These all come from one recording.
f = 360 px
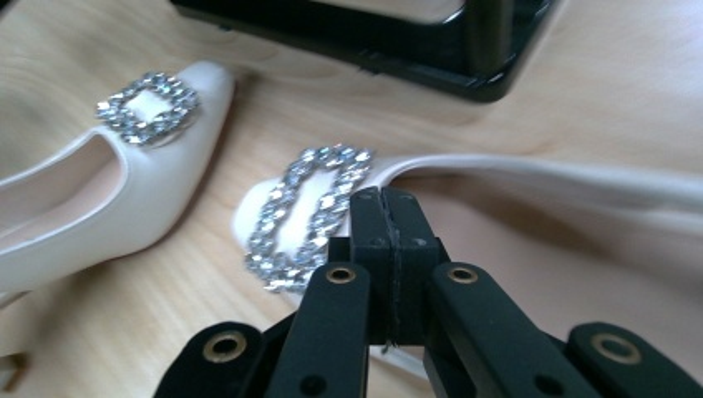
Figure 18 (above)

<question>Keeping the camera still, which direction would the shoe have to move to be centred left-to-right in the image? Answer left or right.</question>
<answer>right</answer>
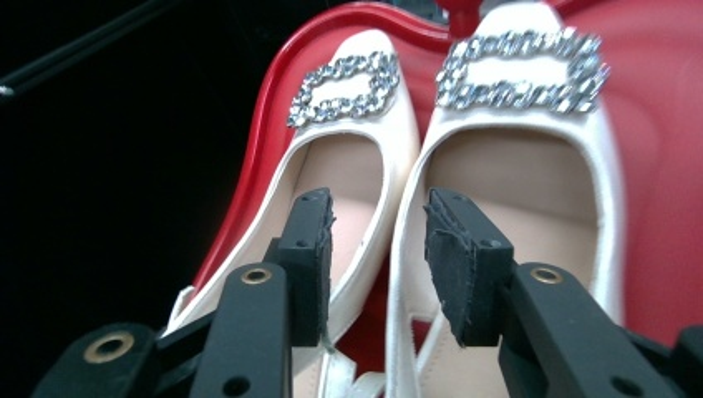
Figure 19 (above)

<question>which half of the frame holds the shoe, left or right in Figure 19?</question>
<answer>right</answer>
